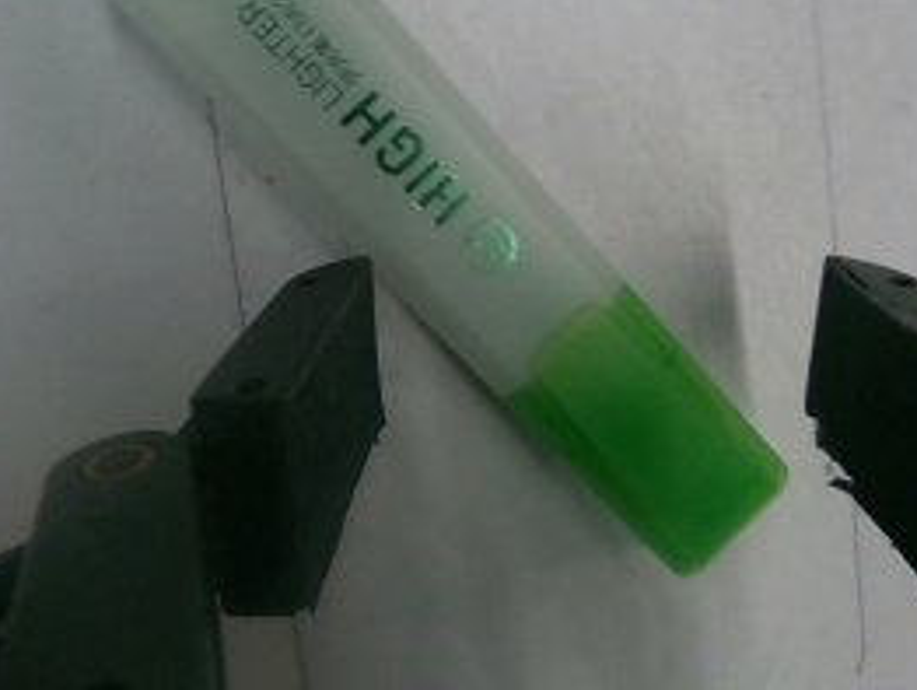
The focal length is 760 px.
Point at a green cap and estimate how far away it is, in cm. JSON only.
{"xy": [624, 404], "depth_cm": 10.5}
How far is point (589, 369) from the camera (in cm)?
10.4
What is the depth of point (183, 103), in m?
0.109
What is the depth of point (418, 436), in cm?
11.7
